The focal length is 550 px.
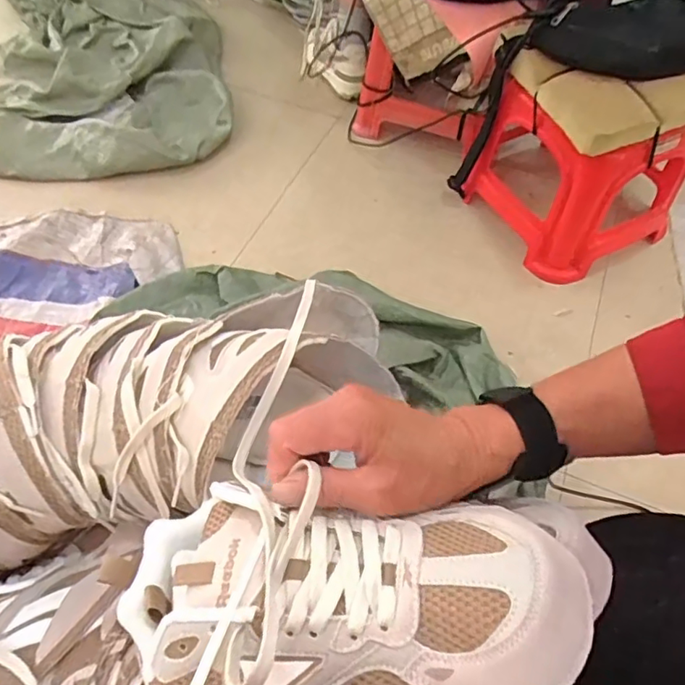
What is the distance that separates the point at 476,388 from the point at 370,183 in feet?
1.700

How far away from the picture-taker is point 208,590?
0.294 metres

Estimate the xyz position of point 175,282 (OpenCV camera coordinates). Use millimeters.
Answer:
(-268, -99, 902)

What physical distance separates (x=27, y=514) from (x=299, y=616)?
0.230 meters

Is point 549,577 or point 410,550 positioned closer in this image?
point 549,577

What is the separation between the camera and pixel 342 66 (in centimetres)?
118.9

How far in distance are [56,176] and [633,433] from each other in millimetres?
1113

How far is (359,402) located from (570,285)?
0.763m

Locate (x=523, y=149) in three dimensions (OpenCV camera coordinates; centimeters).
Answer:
(38.1, -40.5, 112.7)

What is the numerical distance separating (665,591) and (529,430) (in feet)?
0.363

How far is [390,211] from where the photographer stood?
103.7 cm

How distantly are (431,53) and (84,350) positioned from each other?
2.737 ft

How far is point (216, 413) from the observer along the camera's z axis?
1.189 feet

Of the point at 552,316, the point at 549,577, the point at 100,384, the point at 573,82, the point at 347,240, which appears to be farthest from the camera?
the point at 347,240

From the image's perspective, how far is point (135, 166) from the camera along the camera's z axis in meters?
1.074

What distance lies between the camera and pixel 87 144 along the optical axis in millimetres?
1070

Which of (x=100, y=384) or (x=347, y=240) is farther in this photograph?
(x=347, y=240)

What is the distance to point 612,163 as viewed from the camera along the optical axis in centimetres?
80.2

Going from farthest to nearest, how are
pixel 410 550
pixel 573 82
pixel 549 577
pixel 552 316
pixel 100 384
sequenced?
pixel 552 316, pixel 573 82, pixel 100 384, pixel 410 550, pixel 549 577

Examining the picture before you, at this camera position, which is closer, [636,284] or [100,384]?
[100,384]

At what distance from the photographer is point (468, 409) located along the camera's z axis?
0.346 m

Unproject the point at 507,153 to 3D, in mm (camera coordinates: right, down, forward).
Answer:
(350, -401, 1139)

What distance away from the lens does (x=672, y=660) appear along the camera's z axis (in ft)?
0.918
